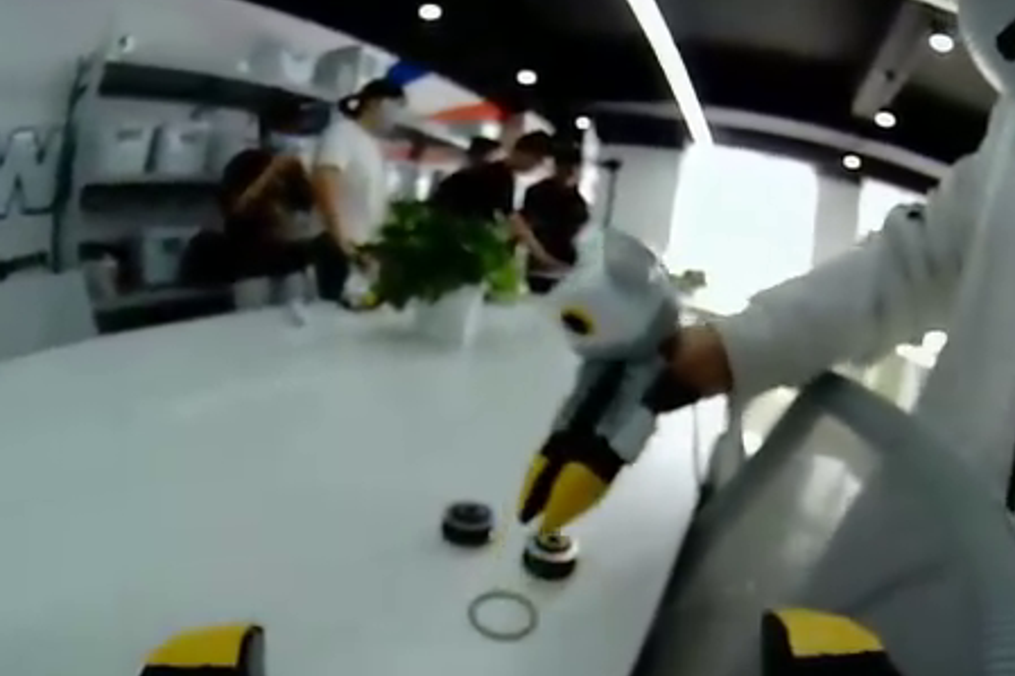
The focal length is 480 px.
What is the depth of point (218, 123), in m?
2.020
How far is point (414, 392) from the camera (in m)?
0.696
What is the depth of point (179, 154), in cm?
157.2
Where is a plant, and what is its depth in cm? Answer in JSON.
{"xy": [430, 254], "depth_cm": 93.0}
